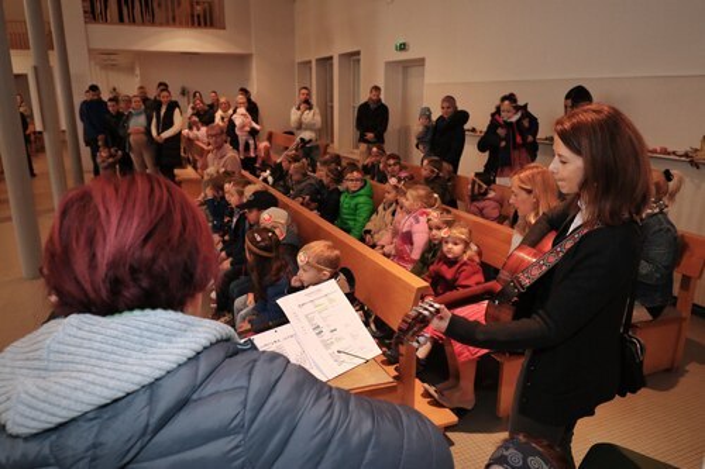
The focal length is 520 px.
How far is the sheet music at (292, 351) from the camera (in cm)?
187.3
